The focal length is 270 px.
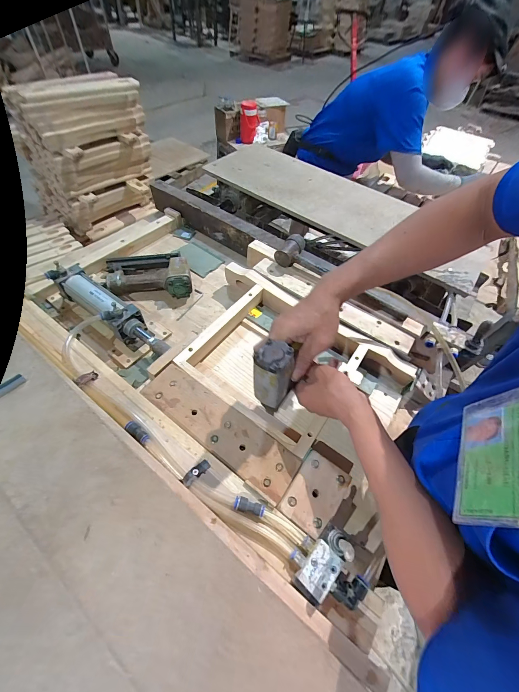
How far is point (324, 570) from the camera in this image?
0.32 m

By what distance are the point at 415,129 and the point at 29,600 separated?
4.391 feet

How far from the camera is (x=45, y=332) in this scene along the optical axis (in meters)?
0.51

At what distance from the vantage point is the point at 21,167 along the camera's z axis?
1.93m

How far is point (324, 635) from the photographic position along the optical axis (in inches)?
10.85

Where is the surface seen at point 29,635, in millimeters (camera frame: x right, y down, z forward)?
(-201, 253, 238)

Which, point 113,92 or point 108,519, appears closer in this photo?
point 108,519

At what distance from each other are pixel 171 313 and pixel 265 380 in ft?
1.33

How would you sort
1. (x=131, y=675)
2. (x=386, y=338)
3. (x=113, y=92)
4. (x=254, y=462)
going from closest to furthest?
(x=131, y=675) < (x=254, y=462) < (x=386, y=338) < (x=113, y=92)

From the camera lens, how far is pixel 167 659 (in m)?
0.24

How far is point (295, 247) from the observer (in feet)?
2.17

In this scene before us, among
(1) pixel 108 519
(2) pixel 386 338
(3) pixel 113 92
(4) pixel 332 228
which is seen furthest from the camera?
(3) pixel 113 92

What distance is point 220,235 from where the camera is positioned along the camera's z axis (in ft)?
2.61

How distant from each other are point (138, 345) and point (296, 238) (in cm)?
44.4

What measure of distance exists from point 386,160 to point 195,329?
1252 mm

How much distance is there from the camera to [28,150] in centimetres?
128.3

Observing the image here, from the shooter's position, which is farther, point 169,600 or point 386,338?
point 386,338

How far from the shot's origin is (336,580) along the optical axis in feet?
1.05

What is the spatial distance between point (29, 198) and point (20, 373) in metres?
2.46

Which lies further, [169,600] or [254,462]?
[254,462]

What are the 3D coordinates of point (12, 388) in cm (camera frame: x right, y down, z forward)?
(-32.8, 5.7, 36.2)

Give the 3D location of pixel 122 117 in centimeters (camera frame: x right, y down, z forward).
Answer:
(-62.6, -104.3, 124.5)

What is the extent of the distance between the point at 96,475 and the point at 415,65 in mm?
1365
